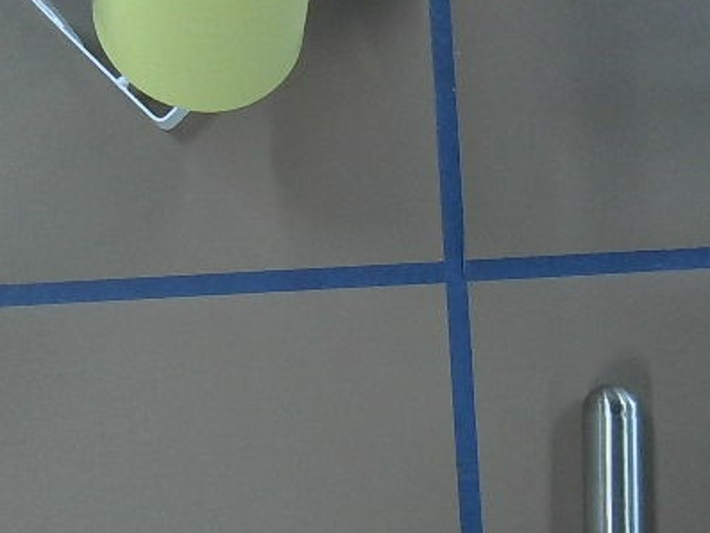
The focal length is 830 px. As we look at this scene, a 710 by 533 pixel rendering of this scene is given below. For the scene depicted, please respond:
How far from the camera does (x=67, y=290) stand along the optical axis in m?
0.376

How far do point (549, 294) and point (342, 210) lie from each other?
0.335 ft

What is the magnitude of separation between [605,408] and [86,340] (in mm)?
233

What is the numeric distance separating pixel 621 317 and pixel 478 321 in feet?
0.214

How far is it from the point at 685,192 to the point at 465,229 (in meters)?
0.102

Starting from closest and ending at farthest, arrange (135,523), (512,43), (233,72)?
(233,72)
(135,523)
(512,43)

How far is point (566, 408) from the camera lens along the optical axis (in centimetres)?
37.6

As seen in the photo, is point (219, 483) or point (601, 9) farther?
point (601, 9)

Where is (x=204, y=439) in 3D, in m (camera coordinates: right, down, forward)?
(-0.068, 0.078, 0.370)

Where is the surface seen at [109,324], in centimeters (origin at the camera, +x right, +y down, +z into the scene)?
(-11.1, 2.6, 37.5)

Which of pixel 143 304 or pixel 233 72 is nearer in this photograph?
pixel 233 72

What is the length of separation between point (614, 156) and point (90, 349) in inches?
10.03

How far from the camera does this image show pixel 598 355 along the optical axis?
14.91 inches

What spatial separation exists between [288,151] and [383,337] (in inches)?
3.76

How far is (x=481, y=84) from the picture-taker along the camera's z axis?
1.282 feet

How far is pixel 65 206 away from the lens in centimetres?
38.0

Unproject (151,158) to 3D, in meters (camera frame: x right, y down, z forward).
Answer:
(-0.093, -0.049, 0.383)

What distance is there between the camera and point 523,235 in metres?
0.384

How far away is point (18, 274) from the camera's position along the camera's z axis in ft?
1.234

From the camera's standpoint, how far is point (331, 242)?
15.01 inches

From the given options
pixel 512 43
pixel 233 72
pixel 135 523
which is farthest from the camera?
pixel 512 43

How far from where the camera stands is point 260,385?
373mm
